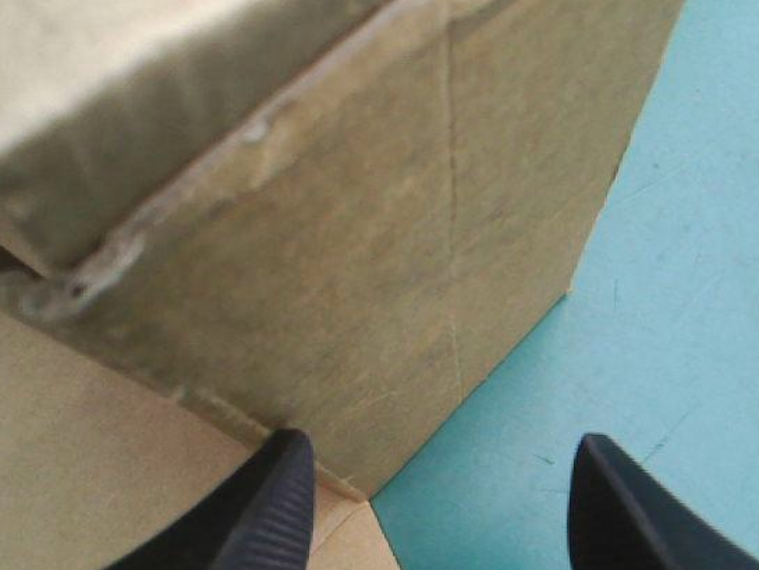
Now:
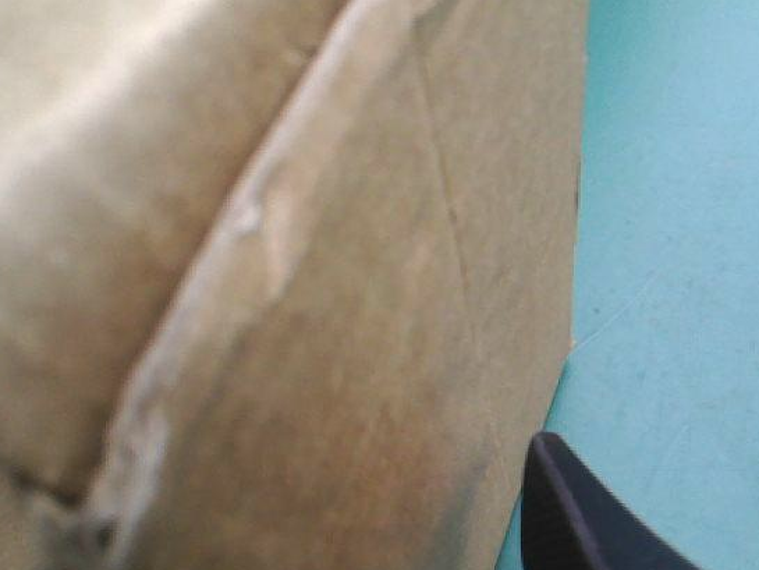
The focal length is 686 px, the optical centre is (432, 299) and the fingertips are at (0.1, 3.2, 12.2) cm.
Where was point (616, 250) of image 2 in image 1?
[681, 115]
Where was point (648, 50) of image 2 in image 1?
out of view
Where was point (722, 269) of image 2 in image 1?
out of view
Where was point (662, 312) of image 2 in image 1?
[714, 177]
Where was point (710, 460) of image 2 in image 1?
[733, 306]
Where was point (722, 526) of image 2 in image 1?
[734, 360]
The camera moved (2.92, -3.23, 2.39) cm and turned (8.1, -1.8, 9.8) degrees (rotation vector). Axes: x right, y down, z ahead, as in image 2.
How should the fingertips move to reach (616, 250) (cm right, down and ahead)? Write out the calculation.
In image 1: (681, 115)
Lens distortion: small
Without the rotation = (681, 115) rotated by (-8.1, 1.8, -9.8) degrees = (671, 174)
Shift in y = 174 - 250 = -76 px
Pixels from centre = 174 - 299 = -125 px
Depth = (focal length * move down - pixels from centre * move ahead) / shift = (686 * (-3.23) - (-125) * 2.39) / (-76) = (-2215.78 - (-298.75)) / (-76) = -1917.03 / (-76) = 25.2 cm
Right of the camera = (x - centre x) * depth / focal length = (616 - 432) * 25.2 / 686 = 6.8 cm
Down from the camera = (y - centre y) * depth / focal length = (250 - 299) * 25.2 / 686 = -1.8 cm
Offset = (right, down, depth) - fingertips = (6.8, -1.8, 25.2) - (0.1, 3.2, 12.2) = (6.7, -5.0, 13.0) cm
Would the fingertips close on that exact spot? no
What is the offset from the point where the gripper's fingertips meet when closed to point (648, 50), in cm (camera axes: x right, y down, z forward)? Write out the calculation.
In image 1: out of view, so can't triangulate
Depth by eye: about 30.1 cm
Right of the camera: about 9.3 cm
Down from the camera: about -10.8 cm
Offset = (right, down, depth) - fingertips = (9.3, -10.8, 30.1) - (0.1, 3.2, 12.2) = (9.2, -14.0, 17.9) cm
Would the fingertips close on that exact spot? no
